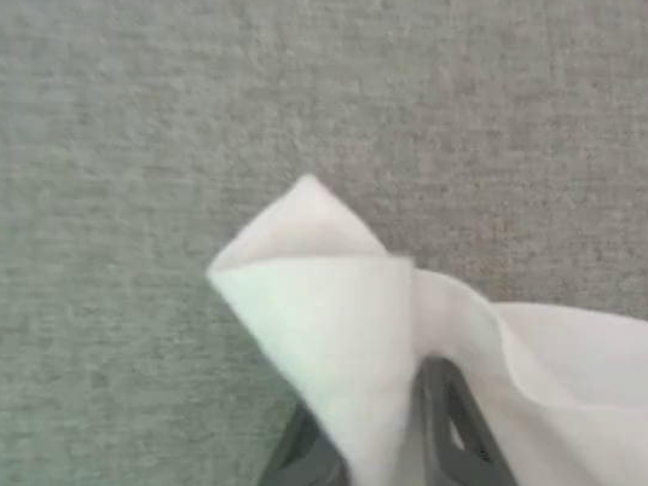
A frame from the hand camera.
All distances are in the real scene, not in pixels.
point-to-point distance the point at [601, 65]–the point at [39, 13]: 92 mm.
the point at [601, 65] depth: 103 mm.
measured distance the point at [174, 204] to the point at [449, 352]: 48 mm.
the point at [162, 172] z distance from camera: 97 mm.
